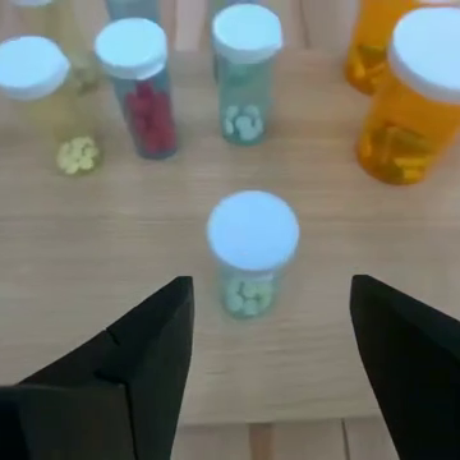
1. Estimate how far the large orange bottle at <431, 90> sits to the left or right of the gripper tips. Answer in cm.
right: 5.6
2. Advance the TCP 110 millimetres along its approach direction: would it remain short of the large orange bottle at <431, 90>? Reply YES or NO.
NO
